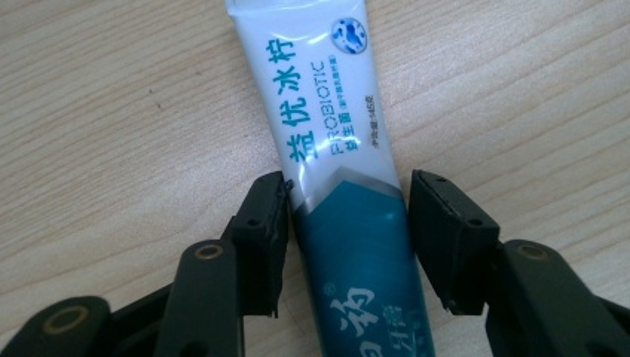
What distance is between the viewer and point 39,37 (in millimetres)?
123

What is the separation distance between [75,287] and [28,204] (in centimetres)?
3.7

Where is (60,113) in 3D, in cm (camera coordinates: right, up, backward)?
(-9.8, 2.5, -12.2)

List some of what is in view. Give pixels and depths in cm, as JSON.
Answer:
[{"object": "white-and-teal toothpaste tube", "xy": [338, 149], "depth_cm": 9.7}]

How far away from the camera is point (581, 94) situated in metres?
0.11

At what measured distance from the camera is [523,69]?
0.360 ft

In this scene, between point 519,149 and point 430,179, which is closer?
point 430,179

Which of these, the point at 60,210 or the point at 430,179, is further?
the point at 60,210

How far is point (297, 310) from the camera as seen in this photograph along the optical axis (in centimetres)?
11.6

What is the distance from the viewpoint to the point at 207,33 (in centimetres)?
11.8

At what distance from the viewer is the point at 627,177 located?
0.11 m

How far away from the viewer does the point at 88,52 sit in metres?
0.12

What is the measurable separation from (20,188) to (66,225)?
0.077 ft

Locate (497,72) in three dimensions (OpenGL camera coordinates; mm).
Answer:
(63, 37, -110)

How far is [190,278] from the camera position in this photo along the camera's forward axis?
60mm

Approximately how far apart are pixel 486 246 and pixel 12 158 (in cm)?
16.5
